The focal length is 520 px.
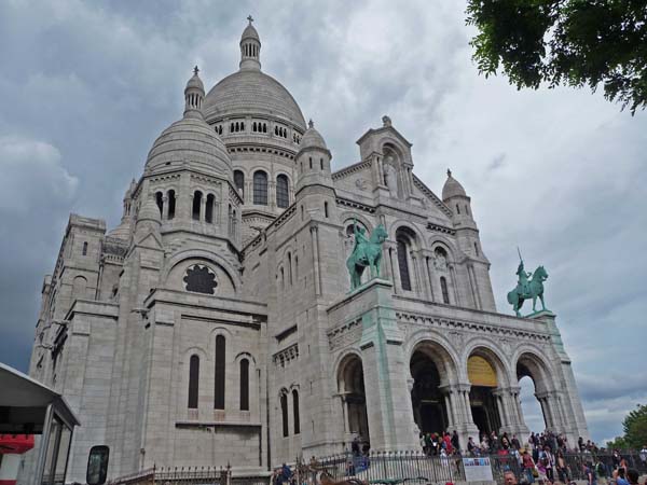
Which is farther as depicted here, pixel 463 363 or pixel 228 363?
pixel 228 363

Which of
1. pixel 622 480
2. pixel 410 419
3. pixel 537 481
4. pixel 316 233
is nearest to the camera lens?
pixel 622 480

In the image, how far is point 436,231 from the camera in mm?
34688

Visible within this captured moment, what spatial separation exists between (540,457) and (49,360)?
2937 centimetres

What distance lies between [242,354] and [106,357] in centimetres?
745

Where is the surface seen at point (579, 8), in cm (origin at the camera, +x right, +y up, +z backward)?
(486, 445, -989)

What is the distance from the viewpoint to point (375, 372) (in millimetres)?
21984

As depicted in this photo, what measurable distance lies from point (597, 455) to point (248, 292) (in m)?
21.6

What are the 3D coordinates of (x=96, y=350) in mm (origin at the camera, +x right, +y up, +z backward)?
(-12559, -5996, -28828)

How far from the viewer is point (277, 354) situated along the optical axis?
29625 millimetres

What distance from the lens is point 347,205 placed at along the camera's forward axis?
103 feet

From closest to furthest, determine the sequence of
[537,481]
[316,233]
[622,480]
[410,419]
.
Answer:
[622,480], [537,481], [410,419], [316,233]

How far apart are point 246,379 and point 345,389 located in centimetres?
730

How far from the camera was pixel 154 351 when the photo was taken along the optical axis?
26875mm

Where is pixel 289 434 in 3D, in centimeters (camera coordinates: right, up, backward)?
(-177, -1003, -2716)

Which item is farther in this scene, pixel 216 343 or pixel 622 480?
pixel 216 343

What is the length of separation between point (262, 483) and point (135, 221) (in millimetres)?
18936

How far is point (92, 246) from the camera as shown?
3684 centimetres

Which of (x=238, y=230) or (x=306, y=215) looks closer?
(x=306, y=215)

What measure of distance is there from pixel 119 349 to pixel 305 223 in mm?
12535

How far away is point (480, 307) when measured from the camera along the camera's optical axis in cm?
3303

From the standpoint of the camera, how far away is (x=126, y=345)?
29.1 metres

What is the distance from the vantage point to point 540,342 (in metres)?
28.2
